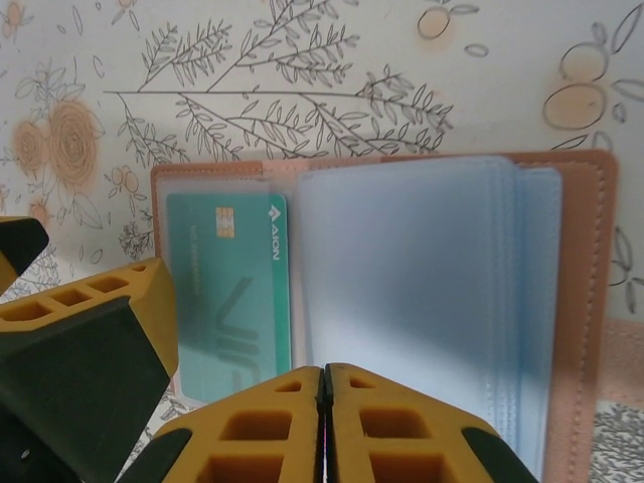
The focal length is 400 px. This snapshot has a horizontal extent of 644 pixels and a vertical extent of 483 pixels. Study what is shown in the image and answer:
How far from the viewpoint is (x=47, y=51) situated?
196 millimetres

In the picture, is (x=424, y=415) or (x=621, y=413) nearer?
(x=424, y=415)

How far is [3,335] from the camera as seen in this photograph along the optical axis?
0.09 metres

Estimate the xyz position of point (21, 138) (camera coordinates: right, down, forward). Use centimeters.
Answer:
(-16.9, -5.7, 22.0)

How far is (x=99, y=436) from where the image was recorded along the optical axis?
4.37 inches

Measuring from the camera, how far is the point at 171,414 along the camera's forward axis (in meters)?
0.19

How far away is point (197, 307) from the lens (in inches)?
6.26

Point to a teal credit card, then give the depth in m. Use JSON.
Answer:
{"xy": [232, 292], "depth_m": 0.149}

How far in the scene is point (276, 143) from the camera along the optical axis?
0.457 ft

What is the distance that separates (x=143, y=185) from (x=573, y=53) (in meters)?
0.16

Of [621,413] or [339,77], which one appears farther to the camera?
[339,77]

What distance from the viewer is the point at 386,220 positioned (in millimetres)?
112

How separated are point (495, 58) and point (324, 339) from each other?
95 mm

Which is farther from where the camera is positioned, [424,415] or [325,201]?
[325,201]

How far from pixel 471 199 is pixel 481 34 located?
4.4cm

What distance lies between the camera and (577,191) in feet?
0.31

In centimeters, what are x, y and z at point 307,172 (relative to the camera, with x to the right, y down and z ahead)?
(-0.5, -2.2, 12.9)

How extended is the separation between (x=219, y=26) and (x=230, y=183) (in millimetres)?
57
